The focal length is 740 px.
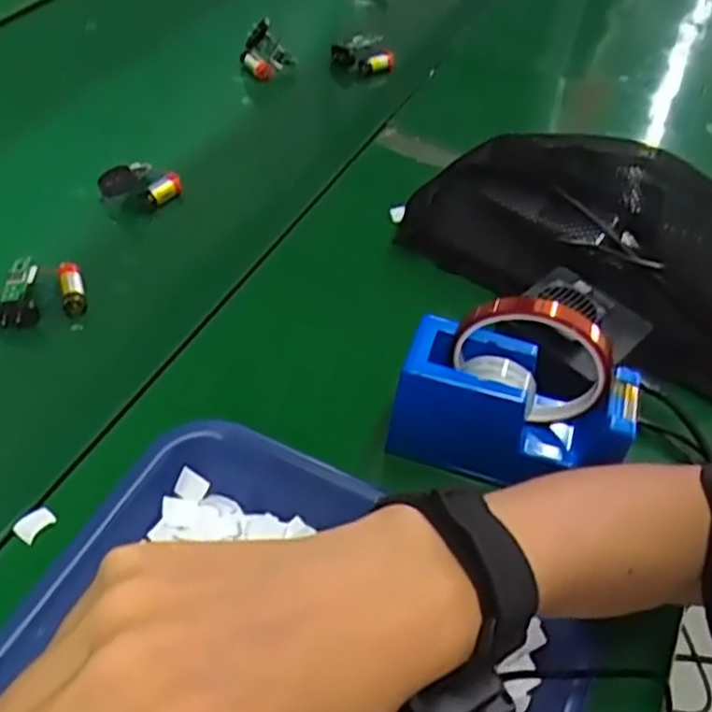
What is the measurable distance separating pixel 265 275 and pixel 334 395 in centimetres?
13.1

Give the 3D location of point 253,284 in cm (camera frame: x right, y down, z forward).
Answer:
(-9.2, -6.4, 66.8)

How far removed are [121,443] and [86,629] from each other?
1.742 ft

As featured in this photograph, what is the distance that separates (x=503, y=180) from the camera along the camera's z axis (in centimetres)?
55.2

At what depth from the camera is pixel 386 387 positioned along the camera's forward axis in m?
0.693

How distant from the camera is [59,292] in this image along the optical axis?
511 millimetres

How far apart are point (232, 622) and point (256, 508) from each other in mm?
242

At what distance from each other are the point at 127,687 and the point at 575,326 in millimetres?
284

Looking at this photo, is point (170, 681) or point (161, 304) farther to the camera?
point (161, 304)

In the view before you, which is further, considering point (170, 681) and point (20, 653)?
point (20, 653)

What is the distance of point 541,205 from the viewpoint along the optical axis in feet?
1.793

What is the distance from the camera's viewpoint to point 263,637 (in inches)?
7.24

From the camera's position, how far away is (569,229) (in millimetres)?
543

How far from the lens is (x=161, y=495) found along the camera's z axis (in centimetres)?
40.3

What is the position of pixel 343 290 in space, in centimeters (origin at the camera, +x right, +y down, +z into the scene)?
(-1.1, -5.8, 65.7)

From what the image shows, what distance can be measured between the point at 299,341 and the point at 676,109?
54.5 cm

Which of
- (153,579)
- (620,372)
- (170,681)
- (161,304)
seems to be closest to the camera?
(170,681)

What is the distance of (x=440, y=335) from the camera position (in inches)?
16.89

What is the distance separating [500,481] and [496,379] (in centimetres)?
7.7

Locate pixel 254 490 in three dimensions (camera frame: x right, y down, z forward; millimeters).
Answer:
(-58, 76, 422)

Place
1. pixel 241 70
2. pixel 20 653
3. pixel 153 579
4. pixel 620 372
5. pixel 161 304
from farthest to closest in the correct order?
pixel 241 70 > pixel 161 304 > pixel 620 372 > pixel 20 653 > pixel 153 579

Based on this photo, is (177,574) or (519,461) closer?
(177,574)

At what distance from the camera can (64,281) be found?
20.35 inches
